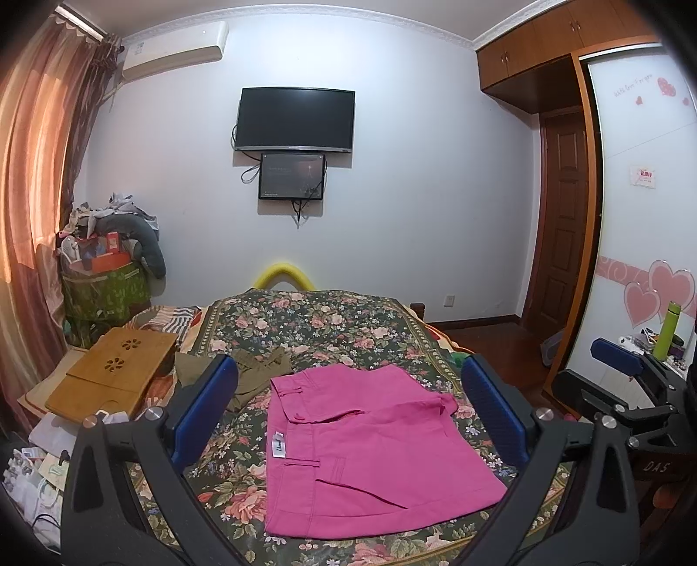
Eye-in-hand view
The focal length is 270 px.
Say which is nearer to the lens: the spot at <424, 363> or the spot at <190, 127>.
The spot at <424, 363>.
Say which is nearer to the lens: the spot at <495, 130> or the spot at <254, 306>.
The spot at <254, 306>.
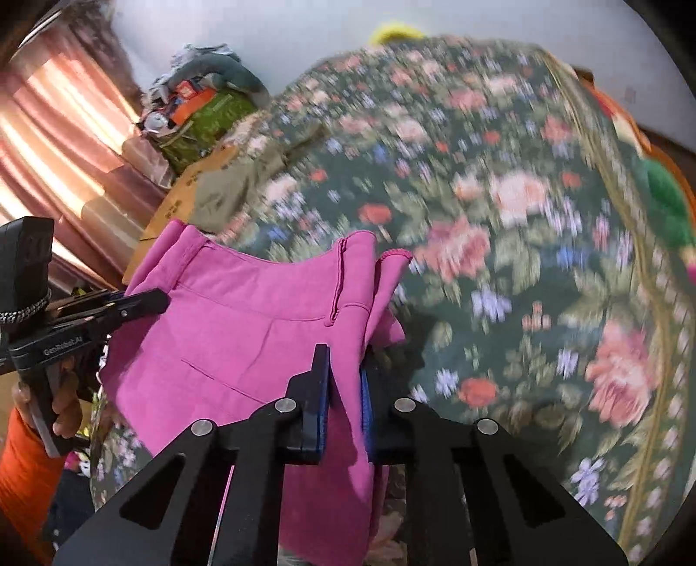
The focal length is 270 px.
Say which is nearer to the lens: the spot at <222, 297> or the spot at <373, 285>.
The spot at <373, 285>.
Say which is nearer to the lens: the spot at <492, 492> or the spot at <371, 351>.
The spot at <492, 492>.
